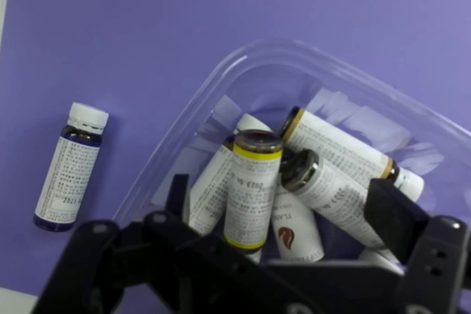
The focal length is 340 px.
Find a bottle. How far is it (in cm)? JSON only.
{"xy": [79, 140], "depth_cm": 20.0}
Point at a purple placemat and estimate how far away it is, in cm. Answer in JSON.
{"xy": [116, 47], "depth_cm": 22.0}
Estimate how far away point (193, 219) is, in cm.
18.8
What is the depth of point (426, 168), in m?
0.194
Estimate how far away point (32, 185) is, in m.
0.229
